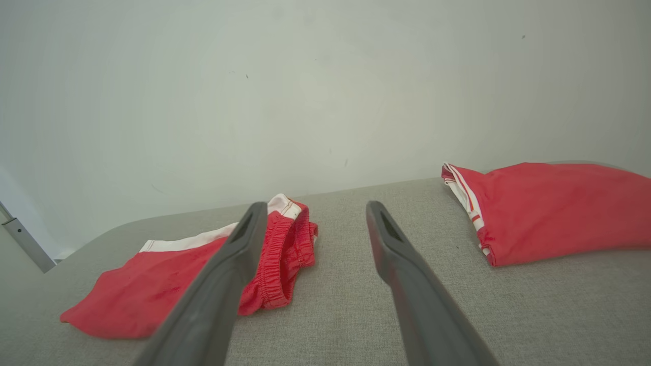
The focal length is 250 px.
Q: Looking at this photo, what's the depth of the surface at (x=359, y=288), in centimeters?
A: 24.1 cm
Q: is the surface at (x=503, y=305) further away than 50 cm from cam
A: no
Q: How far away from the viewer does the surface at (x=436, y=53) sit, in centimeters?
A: 48.7 cm
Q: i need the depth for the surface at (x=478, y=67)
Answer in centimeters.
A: 48.6 cm
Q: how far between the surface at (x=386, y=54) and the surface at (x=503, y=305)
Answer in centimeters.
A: 46.8 cm
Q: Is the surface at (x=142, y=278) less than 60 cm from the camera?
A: yes
